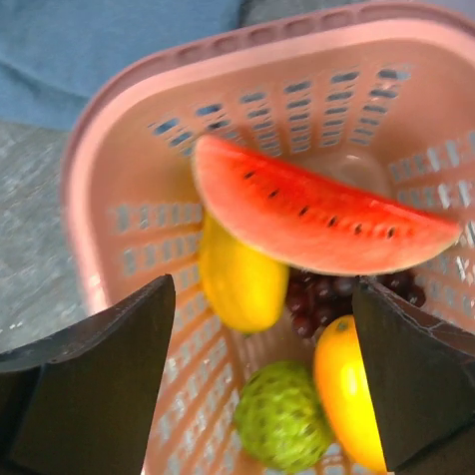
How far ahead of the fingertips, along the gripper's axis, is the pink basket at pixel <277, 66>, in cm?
7.3 centimetres ahead.

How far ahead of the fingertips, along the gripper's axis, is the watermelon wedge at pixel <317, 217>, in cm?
6.4 centimetres ahead.

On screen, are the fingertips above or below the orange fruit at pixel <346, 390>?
In the picture, the fingertips are above the orange fruit at pixel <346, 390>.

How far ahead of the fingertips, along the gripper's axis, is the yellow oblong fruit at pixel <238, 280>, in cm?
6.4 centimetres ahead.

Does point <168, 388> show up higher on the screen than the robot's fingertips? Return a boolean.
False.

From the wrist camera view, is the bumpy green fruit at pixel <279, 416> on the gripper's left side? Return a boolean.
false

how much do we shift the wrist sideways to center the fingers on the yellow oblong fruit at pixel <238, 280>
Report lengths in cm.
For the yellow oblong fruit at pixel <238, 280>: 1.7 centimetres left.

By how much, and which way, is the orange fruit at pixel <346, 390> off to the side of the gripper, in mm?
Approximately 50 millimetres right.

